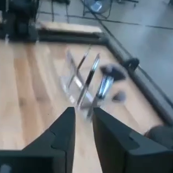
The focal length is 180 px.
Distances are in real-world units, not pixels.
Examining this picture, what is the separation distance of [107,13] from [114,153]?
12.318ft

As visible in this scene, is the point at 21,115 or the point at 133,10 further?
the point at 133,10

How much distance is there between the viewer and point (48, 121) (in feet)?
1.36

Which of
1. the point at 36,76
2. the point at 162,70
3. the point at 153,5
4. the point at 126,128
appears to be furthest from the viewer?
the point at 153,5

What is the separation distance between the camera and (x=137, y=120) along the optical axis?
518 mm

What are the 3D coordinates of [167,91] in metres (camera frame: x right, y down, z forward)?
(0.980, 0.062, 2.277)

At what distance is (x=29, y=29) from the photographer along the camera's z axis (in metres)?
0.62

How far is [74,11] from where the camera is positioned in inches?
124.79

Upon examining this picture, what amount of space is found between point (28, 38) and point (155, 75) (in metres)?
2.18

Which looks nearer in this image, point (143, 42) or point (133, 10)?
point (143, 42)

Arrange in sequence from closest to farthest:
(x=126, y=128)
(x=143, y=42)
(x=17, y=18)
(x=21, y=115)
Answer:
(x=126, y=128)
(x=21, y=115)
(x=17, y=18)
(x=143, y=42)

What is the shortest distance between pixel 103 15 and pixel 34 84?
10.782 feet

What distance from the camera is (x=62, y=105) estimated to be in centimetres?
46.7

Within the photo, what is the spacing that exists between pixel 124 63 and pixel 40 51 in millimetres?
314

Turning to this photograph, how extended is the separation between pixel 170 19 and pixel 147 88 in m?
4.77

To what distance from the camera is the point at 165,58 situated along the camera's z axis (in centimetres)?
291.3

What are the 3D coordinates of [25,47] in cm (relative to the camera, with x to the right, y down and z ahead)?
(-21.4, -13.8, 59.4)

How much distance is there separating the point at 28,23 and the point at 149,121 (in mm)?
507

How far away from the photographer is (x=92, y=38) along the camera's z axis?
768 millimetres

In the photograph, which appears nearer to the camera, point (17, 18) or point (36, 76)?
point (36, 76)

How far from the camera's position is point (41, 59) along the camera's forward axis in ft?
1.88

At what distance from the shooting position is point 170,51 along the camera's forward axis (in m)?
3.17

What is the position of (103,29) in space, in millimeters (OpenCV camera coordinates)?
(284, -978, 3033)
